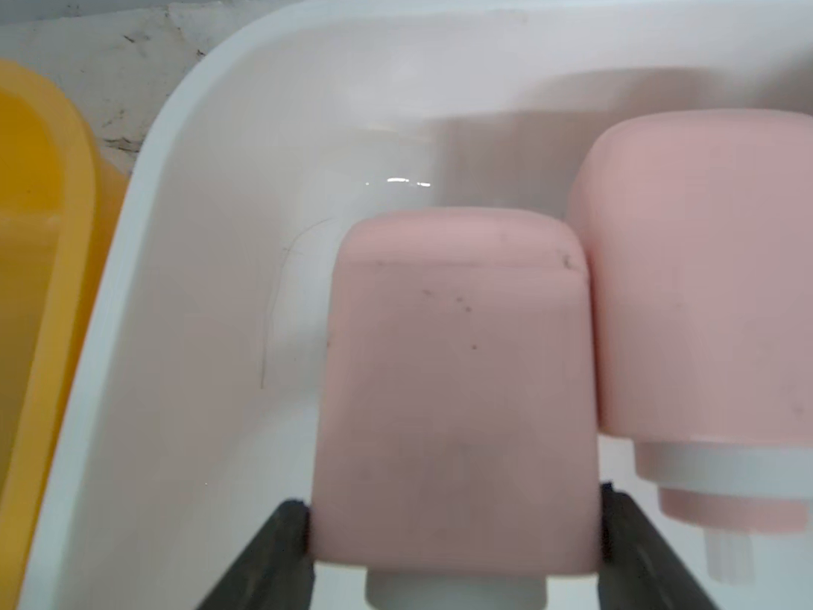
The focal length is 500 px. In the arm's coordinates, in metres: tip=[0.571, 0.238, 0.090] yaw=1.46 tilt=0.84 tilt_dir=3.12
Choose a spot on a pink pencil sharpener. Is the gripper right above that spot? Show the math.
Pink pencil sharpener: at (456, 402)
Spot straight below the gripper: (455, 531)
Error right in the picture ≈ 0.002 m
Error up in the picture ≈ 0.021 m
Picture right, in the arm's axes = (cos(yaw), sin(yaw)) = (cos(1.46), sin(1.46)) = (0.111, 0.994)
Picture up, in the arm's axes = (-sin(yaw), cos(yaw)) = (-0.994, 0.111)
Move = error right · picture right + error up · picture up = 0.002 · (0.111, 0.994) + 0.021 · (-0.994, 0.111) = (-0.021, 0.004) m
Goal = tip + move = (0.571, 0.238) + (-0.021, 0.004) = (0.550, 0.242) m
Length of the move = √((-0.021)² + 0.004²) = 0.021 m
Lined up (within 0.02 m)? 0.021 ≥ 0.02, so no
